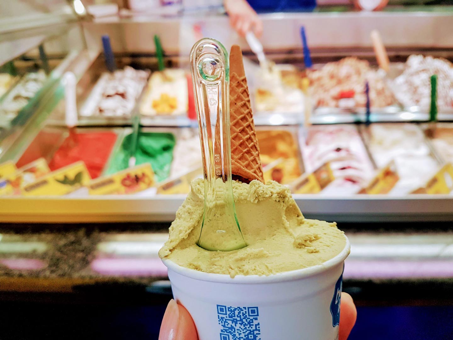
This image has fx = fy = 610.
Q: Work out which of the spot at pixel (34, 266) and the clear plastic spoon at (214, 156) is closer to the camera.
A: The clear plastic spoon at (214, 156), by the look of it.
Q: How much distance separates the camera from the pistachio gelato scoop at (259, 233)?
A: It's roughly 26.1 centimeters from the lens.
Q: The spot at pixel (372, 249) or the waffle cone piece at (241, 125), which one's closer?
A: The waffle cone piece at (241, 125) is nearer the lens.
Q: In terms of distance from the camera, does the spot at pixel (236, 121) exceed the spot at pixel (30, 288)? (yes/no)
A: no
